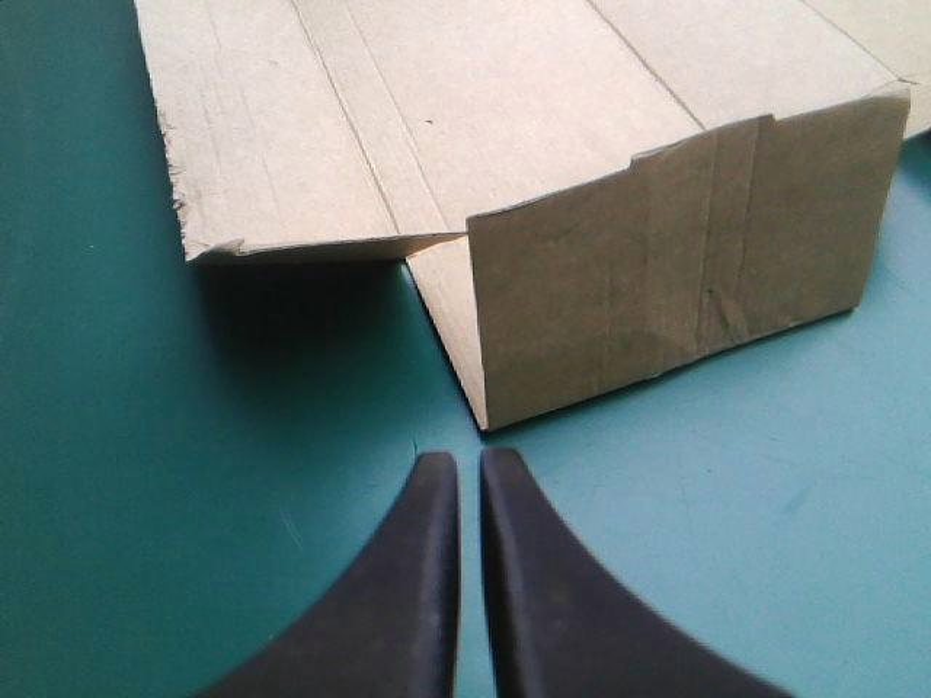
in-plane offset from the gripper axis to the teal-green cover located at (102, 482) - 13.9 centimetres to the left, 8.9 centimetres down.
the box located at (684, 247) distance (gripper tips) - 16.9 centimetres.
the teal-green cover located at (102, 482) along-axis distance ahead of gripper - 14.1 centimetres.
